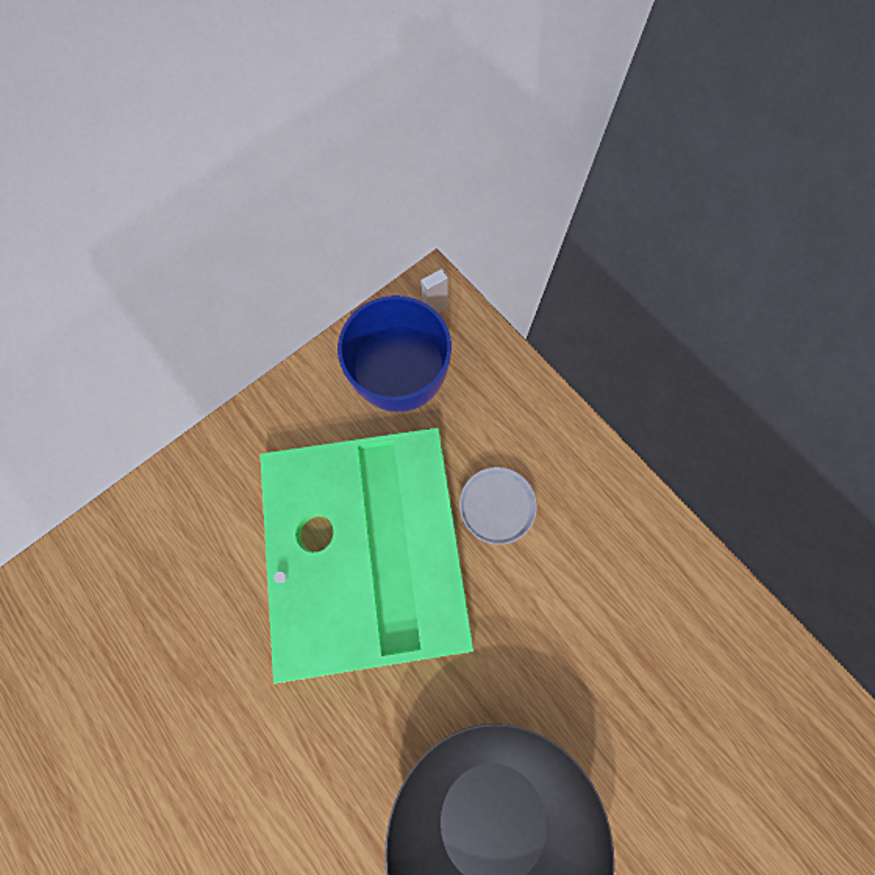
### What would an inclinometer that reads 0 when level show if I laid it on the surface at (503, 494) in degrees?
0

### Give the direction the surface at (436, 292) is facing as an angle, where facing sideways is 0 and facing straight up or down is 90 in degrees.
1

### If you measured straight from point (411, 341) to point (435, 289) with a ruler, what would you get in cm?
5.7

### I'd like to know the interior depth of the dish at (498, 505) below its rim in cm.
0.8

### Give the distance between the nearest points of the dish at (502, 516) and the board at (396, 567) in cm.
0.8

